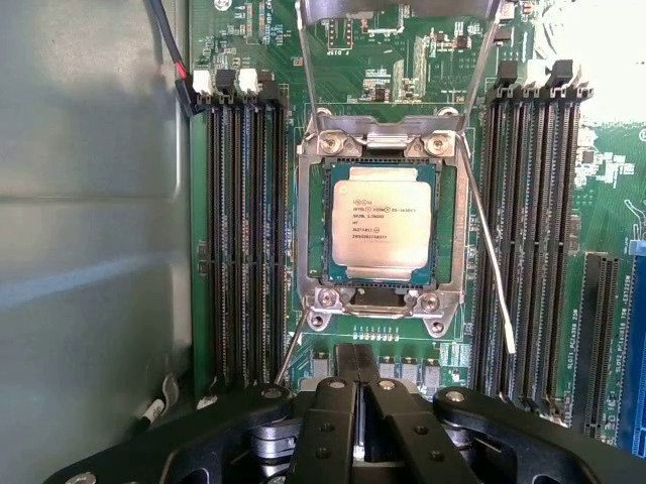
The depth of the cpu @ <383, 225> is 17.8 centimetres.
The surface at <532, 329> and the thin retention levers @ <494, 256> are 3.9 centimetres apart.
The surface at <421, 38> and the surface at <60, 165> sit about 15.2 centimetres from each other.
Measured point to point, the motherboard @ <404, 61> and the cpu @ <383, 225> are 7.5 centimetres apart.
The estimated distance from the surface at <338, 285> to the surface at <392, 303> is 2.6 centimetres.
